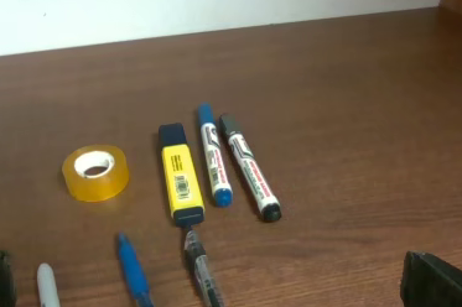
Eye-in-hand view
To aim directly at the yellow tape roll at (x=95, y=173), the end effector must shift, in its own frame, down.
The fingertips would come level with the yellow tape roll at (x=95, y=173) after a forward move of 23 centimetres.
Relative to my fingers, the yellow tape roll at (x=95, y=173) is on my left.
